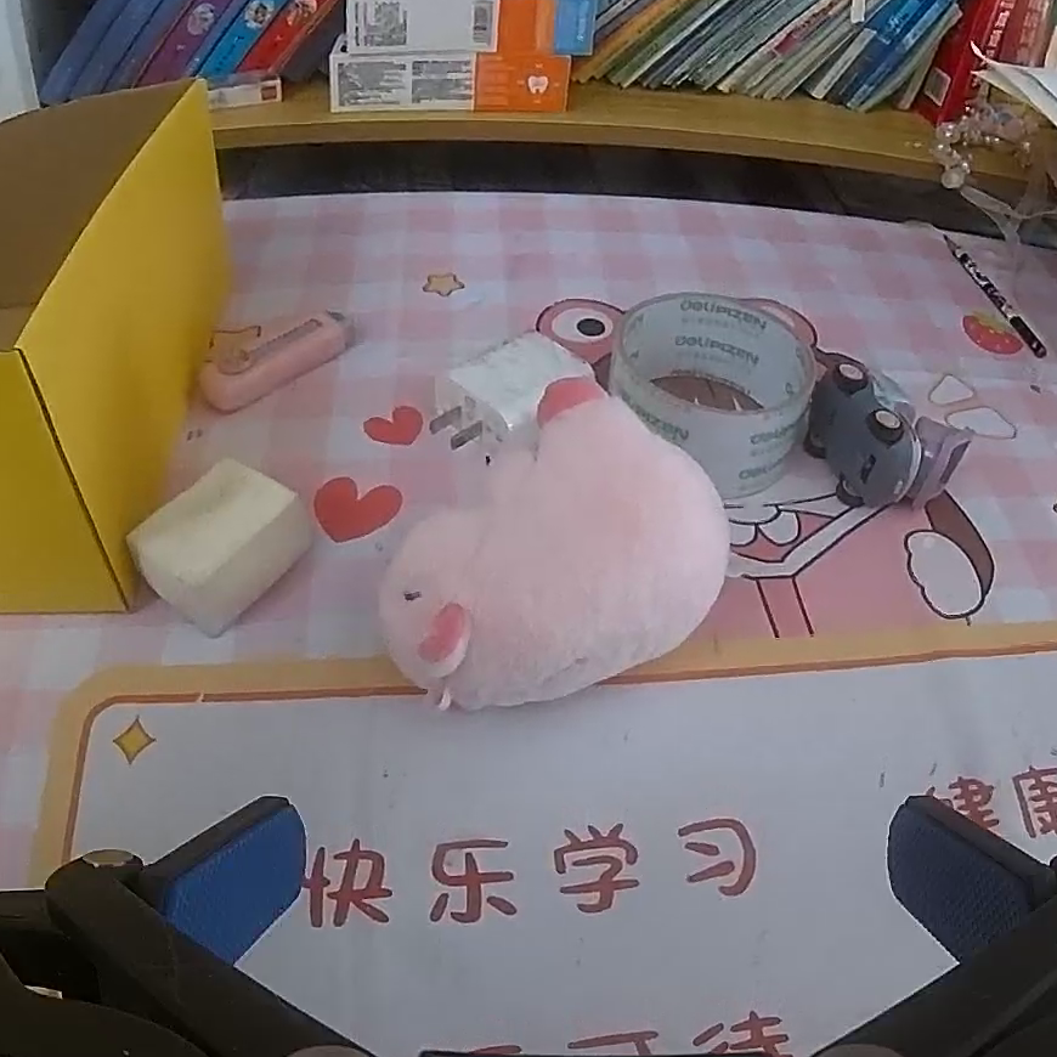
(1) Give me a length estimate for the pink plush toy.
(A) 189mm (B) 101mm
Solution: B
(2) Tell me how wide the pink plush toy is.
(A) 38mm (B) 67mm
Solution: B
(3) Report the depth value at the white soap-like block near column 213, row 550.
(A) 285mm (B) 590mm
Solution: A
